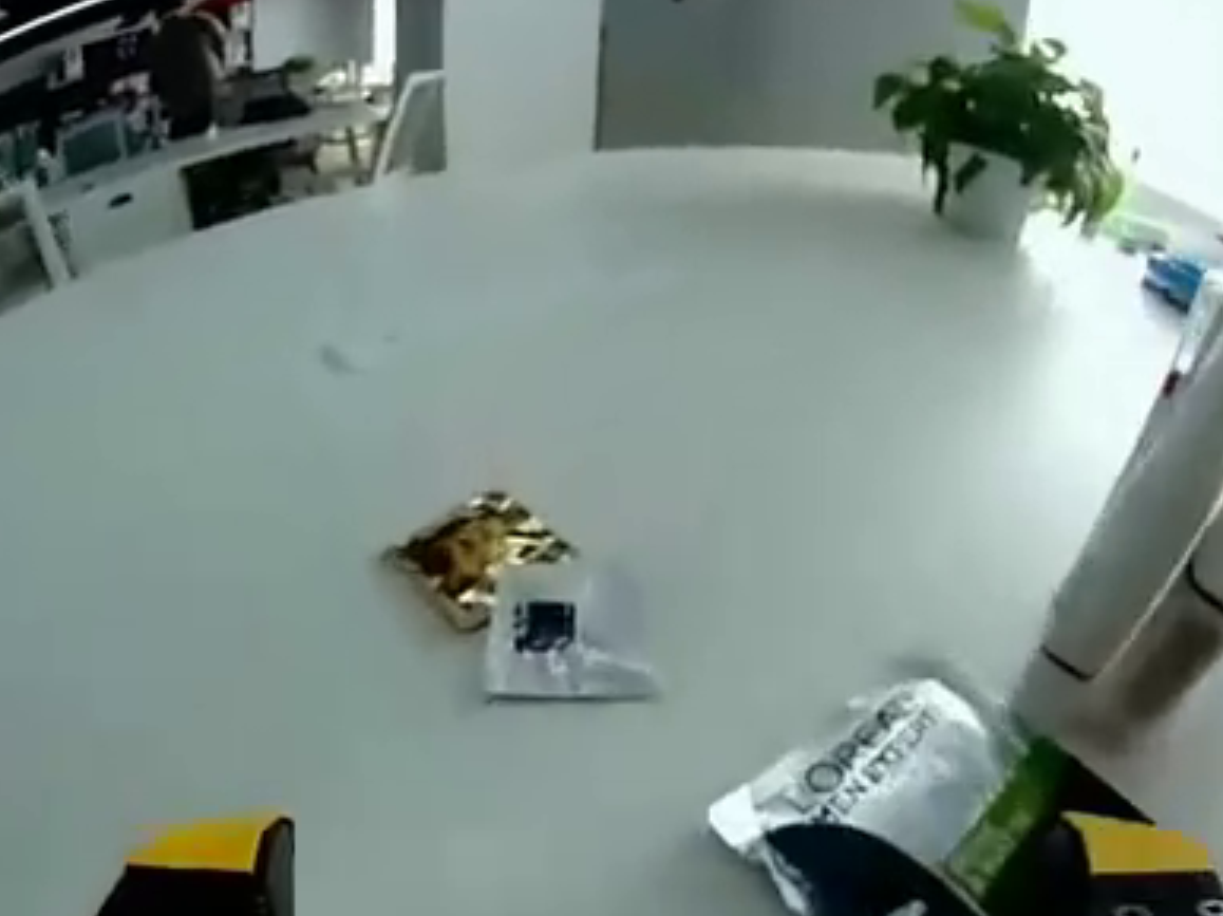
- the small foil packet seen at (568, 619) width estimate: 0.056 meters
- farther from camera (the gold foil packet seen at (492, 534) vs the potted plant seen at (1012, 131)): the potted plant
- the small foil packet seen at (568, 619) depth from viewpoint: 0.251 meters
